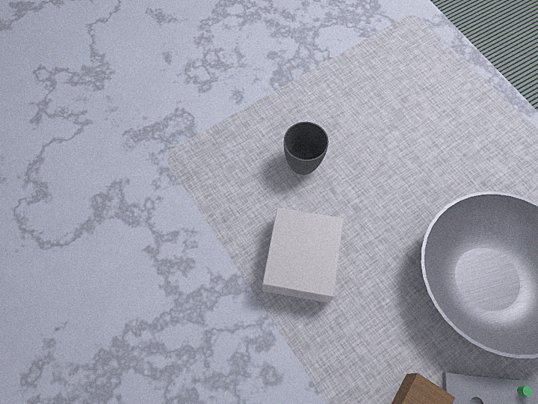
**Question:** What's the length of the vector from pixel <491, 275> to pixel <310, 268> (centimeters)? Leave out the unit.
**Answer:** 19

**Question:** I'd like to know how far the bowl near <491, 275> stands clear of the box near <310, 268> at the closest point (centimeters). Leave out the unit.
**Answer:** 8

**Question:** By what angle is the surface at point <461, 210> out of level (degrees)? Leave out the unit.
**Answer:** 59

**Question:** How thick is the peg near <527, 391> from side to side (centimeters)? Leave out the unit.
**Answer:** 1

